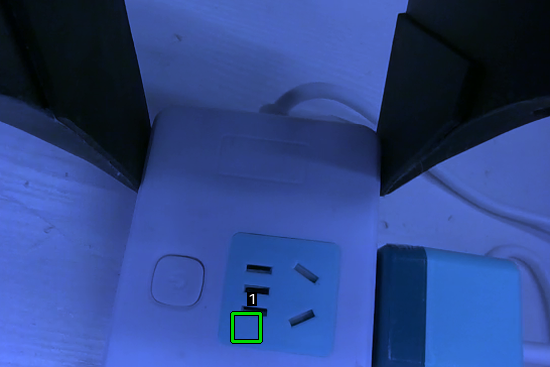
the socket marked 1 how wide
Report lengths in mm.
32

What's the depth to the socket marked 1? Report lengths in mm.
109

